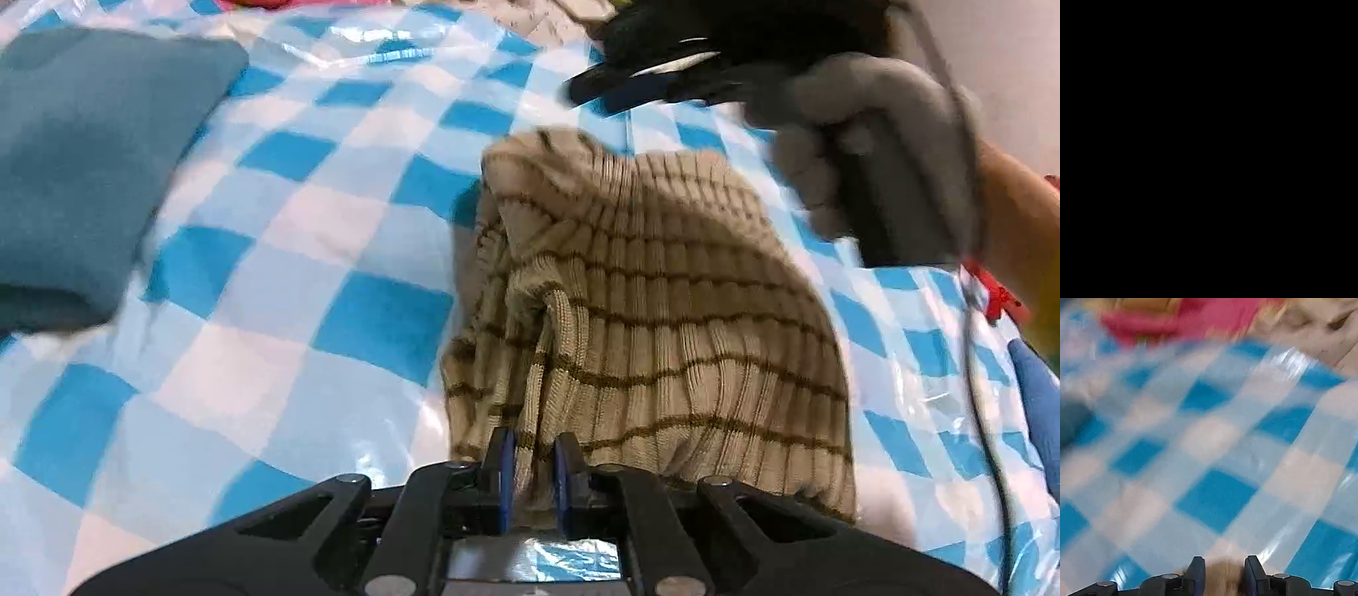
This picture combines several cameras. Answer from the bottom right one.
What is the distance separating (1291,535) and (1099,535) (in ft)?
0.538

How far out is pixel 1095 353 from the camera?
0.550m

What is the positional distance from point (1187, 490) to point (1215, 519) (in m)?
0.043

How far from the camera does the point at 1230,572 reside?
14.9 centimetres

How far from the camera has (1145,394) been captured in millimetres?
385

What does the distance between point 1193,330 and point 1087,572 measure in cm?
51.1

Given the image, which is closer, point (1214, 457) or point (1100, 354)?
point (1214, 457)

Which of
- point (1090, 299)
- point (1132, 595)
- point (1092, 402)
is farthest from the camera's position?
point (1090, 299)

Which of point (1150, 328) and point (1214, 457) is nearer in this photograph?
point (1214, 457)

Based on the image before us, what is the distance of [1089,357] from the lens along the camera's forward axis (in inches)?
21.03

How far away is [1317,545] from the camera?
0.670 ft

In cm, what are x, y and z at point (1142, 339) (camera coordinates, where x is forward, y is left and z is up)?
(62.1, 15.0, 24.5)

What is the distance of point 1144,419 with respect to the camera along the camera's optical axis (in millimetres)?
368

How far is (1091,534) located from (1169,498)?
3.10 inches

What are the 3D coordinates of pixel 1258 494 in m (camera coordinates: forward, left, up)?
(0.246, -0.041, -0.040)

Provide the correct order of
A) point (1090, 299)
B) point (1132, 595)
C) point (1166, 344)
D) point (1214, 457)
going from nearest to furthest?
point (1132, 595) < point (1214, 457) < point (1166, 344) < point (1090, 299)

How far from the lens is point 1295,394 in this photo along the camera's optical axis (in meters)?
0.336

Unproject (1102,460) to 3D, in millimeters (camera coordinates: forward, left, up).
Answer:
(323, 122, -12)

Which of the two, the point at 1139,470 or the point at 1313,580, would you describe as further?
the point at 1139,470

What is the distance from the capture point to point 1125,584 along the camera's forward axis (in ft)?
0.658

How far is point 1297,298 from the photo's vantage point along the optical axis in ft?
2.372

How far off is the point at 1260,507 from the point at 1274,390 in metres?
0.169

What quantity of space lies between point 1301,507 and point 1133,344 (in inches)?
20.41
